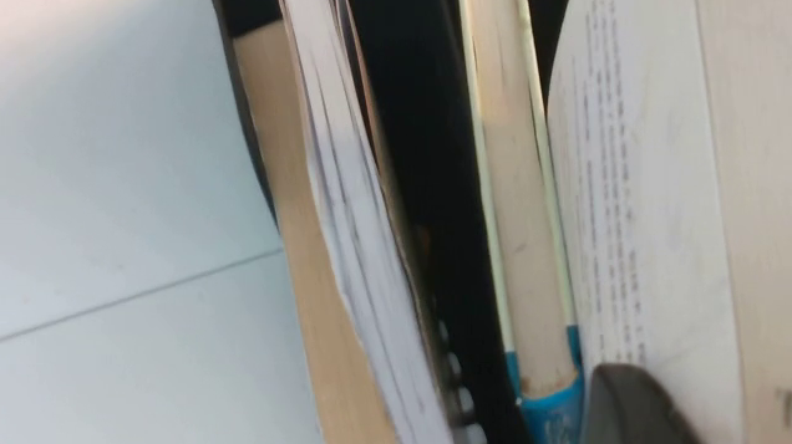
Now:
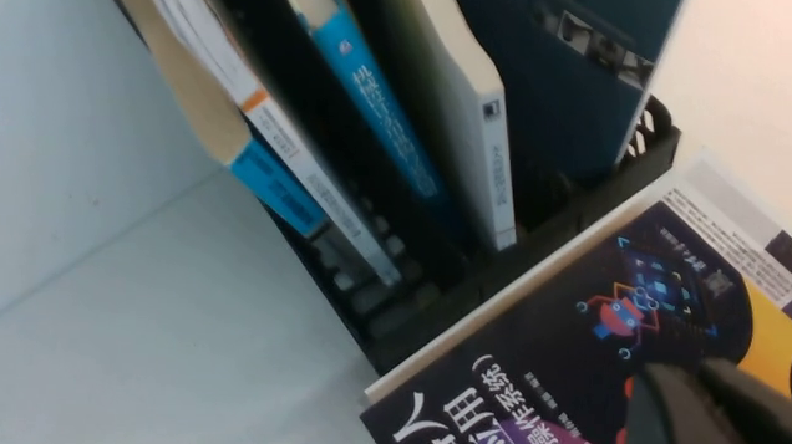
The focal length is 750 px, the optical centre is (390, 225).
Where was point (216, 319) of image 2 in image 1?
out of view
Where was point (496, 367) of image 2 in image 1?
out of view
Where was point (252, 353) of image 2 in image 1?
out of view
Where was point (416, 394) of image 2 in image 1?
out of view
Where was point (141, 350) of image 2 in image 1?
out of view
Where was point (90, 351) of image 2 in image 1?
[92, 434]
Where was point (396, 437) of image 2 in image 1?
out of view
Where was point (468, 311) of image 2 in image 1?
out of view
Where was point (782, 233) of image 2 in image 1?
out of view
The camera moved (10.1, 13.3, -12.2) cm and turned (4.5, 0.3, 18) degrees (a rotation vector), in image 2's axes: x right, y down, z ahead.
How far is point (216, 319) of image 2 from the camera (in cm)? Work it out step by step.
Same point in image 1: out of view, so can't triangulate
Depth ≈ 59.7 cm
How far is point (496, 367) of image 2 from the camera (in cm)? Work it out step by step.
Same point in image 1: out of view, so can't triangulate
Depth ≈ 46.7 cm
